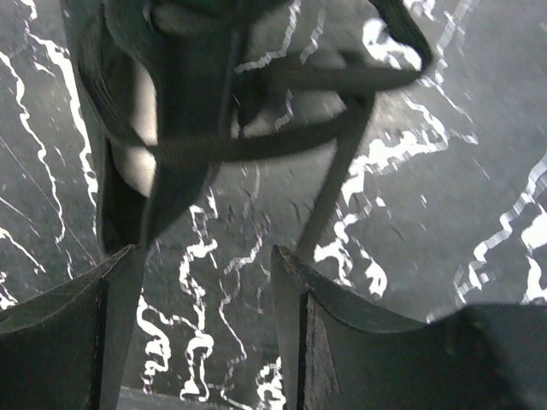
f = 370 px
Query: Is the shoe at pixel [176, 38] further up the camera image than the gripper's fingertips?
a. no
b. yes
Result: b. yes
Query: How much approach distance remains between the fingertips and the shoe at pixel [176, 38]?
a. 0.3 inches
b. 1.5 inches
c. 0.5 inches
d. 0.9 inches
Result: b. 1.5 inches
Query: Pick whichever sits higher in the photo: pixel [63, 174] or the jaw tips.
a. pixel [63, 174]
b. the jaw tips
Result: a. pixel [63, 174]
